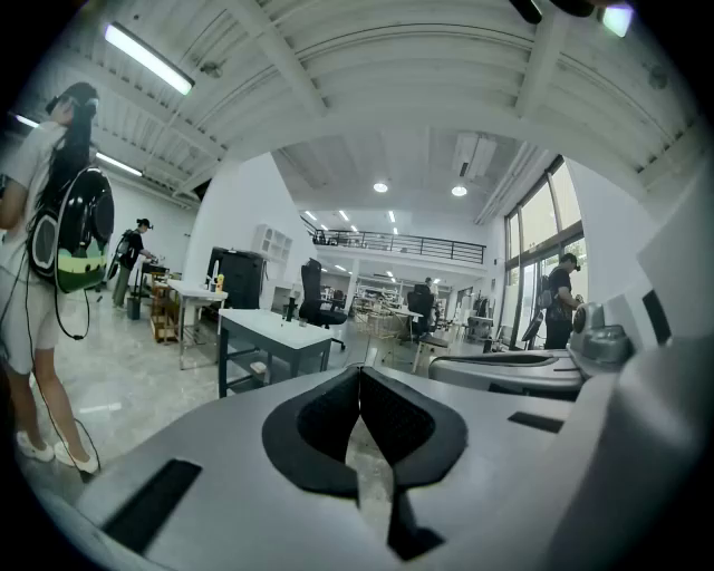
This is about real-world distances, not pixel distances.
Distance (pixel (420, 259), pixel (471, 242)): 2.39 m
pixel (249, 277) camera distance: 2.03 m
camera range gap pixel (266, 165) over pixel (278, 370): 2.01 m
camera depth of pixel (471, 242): 6.11 m
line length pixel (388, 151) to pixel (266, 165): 4.31 m
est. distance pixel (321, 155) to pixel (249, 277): 6.45 m
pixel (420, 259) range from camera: 6.33 m
